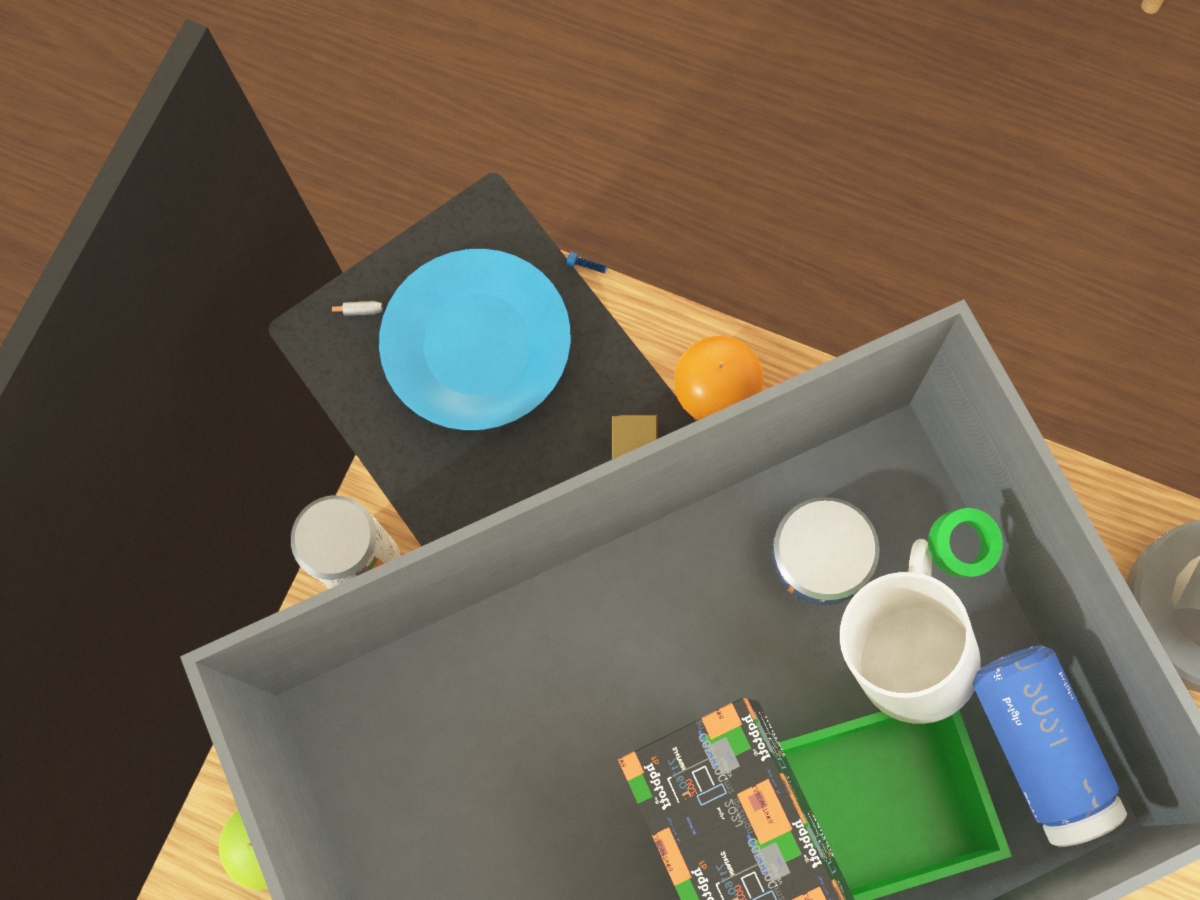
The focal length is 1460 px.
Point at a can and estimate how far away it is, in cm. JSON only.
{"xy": [825, 551], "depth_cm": 117.7}
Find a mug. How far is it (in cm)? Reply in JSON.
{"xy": [911, 643], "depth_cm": 111.1}
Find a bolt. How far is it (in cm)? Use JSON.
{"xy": [584, 263], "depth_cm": 128.3}
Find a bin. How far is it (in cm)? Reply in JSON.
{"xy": [897, 801], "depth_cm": 115.4}
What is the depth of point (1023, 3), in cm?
235.5
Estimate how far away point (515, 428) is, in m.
1.255
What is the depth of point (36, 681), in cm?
135.8
